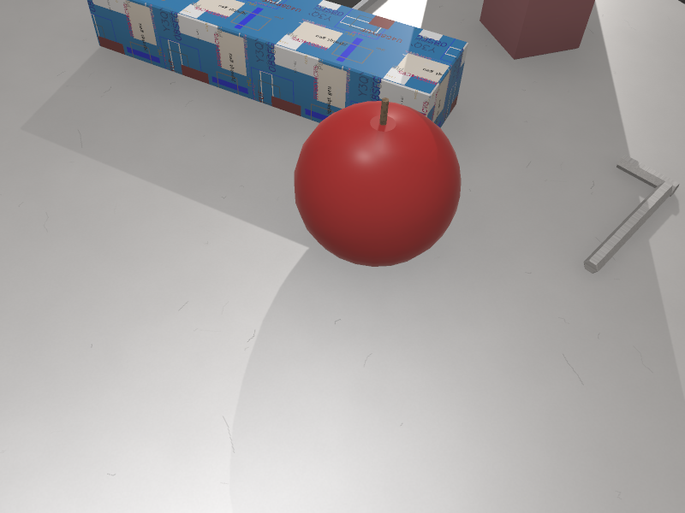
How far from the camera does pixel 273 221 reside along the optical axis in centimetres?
28.7

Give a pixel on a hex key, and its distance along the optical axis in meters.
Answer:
(637,215), 0.288 meters

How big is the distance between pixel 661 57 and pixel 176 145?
277 mm

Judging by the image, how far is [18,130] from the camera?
32.1 cm

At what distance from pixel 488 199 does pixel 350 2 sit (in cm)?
16.7

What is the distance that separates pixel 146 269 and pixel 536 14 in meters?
0.243

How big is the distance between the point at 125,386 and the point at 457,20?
290 millimetres

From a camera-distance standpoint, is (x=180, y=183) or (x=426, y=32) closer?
(x=180, y=183)

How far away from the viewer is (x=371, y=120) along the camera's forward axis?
0.785 feet

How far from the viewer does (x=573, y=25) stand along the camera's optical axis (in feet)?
1.210

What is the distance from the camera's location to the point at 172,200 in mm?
293

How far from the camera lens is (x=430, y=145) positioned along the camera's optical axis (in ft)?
0.780

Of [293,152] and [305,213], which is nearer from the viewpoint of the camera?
[305,213]

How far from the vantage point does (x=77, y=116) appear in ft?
1.079

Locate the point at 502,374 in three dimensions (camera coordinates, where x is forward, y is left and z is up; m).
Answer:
(0.241, -0.058, -0.043)

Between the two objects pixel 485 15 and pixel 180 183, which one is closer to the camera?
pixel 180 183

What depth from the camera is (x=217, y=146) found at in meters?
0.318

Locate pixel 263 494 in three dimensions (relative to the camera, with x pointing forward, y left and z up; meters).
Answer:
(0.210, 0.025, -0.075)
